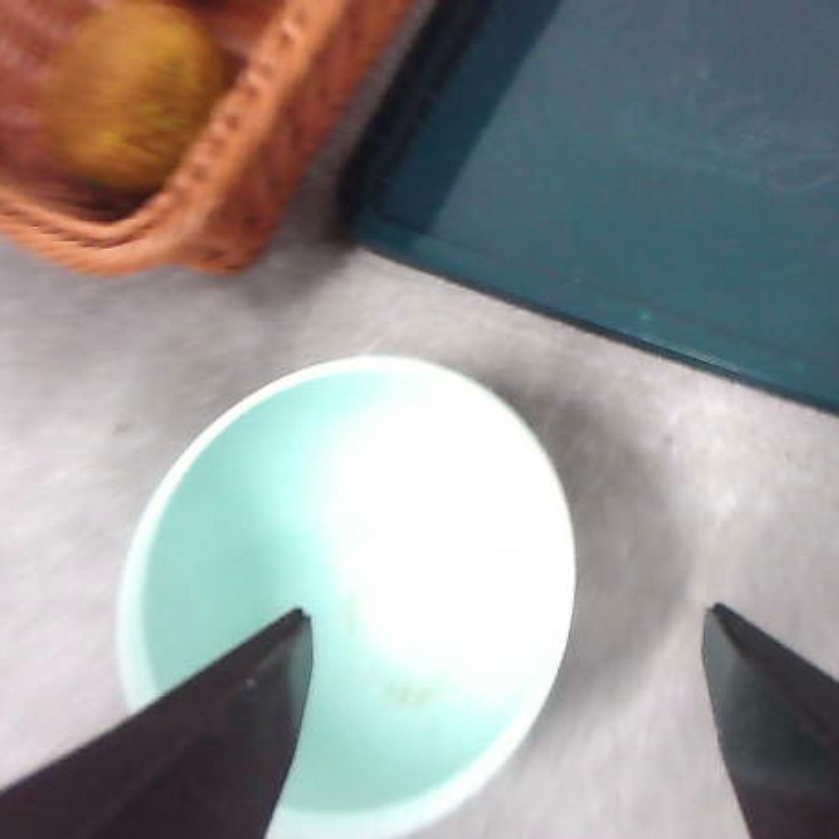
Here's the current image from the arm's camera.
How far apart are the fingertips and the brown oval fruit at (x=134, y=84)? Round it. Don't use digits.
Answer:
twenty-seven centimetres
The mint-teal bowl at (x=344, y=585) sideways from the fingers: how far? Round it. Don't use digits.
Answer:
five centimetres left
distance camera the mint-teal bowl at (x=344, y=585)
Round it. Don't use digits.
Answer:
twenty-six centimetres
